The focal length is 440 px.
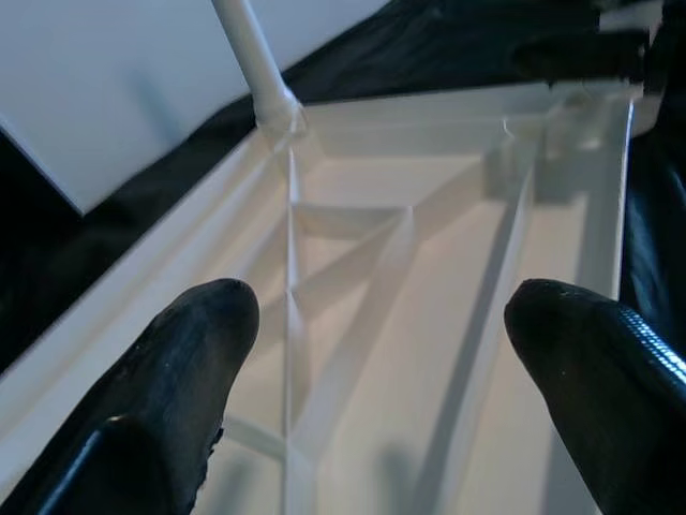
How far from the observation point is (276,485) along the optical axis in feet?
0.619

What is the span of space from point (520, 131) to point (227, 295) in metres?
0.266

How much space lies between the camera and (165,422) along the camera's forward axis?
6.2cm

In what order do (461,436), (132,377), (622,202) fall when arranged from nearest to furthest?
(132,377), (461,436), (622,202)

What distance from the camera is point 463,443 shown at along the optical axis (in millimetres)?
175

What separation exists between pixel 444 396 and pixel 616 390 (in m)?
0.137

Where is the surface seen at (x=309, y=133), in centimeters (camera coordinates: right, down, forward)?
(-3.5, -11.4, 40.1)

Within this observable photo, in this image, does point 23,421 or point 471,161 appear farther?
point 471,161

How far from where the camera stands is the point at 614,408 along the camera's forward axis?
6.8cm

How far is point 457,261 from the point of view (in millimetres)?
252

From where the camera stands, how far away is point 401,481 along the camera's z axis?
0.178 meters

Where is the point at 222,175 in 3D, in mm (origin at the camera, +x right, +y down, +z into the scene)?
(-105, -69, 364)

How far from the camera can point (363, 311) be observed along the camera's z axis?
0.242 m

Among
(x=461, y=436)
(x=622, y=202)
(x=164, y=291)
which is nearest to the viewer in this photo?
(x=461, y=436)

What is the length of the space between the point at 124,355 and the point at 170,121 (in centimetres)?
62.1

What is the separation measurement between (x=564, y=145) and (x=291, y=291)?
20.1 centimetres

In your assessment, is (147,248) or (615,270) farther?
(147,248)

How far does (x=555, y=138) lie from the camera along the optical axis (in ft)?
0.924

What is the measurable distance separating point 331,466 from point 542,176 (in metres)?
0.211

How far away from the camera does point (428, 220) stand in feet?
0.911

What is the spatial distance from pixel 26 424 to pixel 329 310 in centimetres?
18.4

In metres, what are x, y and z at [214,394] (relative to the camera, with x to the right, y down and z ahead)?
(-0.025, 0.026, 0.081)

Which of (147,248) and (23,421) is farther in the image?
(147,248)
